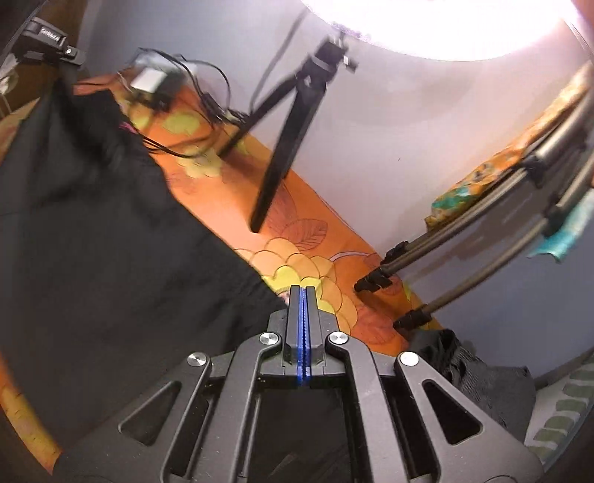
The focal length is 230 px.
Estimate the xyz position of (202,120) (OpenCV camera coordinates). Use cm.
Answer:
(-15.1, -19.4, 31.3)

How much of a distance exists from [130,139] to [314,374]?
30.1cm

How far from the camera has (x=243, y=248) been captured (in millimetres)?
228

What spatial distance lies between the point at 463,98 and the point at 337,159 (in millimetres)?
192

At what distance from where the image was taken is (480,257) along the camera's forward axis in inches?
9.63

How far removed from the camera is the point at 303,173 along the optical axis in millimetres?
338

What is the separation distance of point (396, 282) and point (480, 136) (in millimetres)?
241

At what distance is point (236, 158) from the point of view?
300 mm

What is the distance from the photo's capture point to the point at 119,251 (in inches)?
5.71

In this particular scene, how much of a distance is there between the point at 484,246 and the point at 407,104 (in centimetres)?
21.0

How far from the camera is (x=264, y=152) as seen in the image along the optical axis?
340 mm

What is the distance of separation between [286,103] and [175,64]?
0.213 meters

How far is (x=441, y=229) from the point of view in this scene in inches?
8.37

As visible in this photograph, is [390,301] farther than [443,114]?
Yes

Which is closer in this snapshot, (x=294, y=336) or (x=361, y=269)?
(x=294, y=336)

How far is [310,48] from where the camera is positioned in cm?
22.9

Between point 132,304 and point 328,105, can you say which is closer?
point 132,304

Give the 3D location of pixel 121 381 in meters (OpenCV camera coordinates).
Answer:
(-0.121, 0.096, 0.103)

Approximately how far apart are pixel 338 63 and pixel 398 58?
0.324ft

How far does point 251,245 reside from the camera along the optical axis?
9.27 inches

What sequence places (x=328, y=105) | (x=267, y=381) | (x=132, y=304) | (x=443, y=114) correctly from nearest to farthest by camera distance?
(x=267, y=381) < (x=132, y=304) < (x=443, y=114) < (x=328, y=105)

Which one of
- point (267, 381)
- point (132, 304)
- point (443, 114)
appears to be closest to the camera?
point (267, 381)

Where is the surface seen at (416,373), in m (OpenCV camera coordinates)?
(0.037, 0.041, 0.056)
